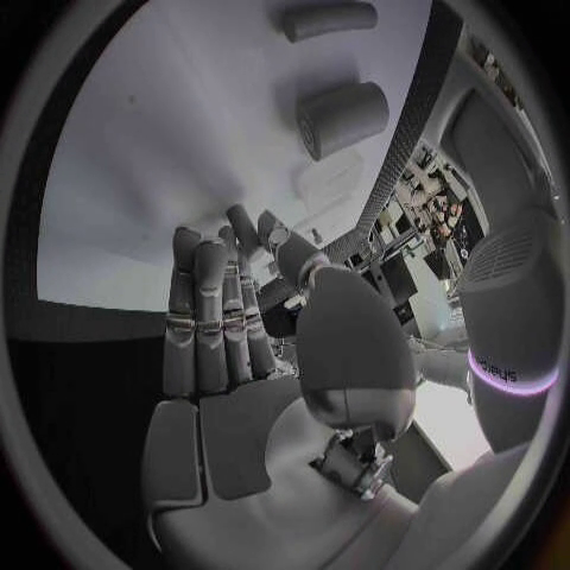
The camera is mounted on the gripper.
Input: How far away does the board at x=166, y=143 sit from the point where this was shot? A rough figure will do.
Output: 0.06 m
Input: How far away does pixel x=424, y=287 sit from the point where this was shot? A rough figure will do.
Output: 2.51 m
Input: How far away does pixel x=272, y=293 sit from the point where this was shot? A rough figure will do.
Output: 0.49 m
